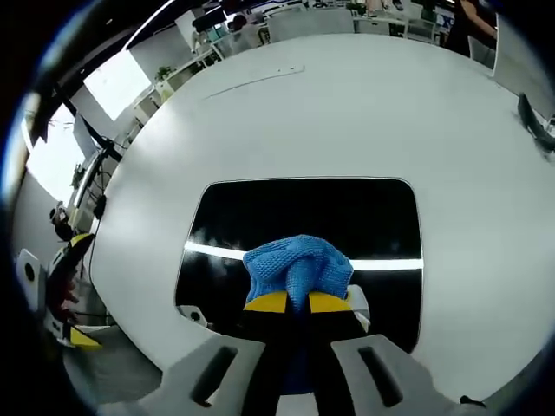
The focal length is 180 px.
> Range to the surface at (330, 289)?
About 10.6 cm from the camera.
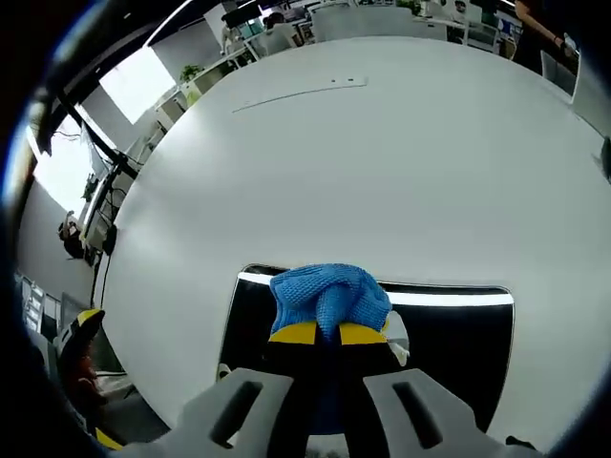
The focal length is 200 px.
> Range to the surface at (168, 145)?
About 45.2 cm from the camera.
